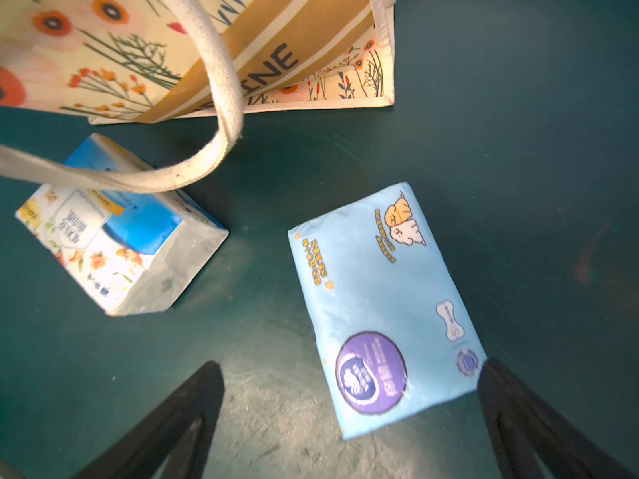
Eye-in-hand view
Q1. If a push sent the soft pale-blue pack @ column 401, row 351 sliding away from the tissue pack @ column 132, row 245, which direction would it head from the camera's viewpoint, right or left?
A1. Right

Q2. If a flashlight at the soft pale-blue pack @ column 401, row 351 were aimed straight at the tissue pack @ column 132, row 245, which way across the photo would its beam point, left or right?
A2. Left

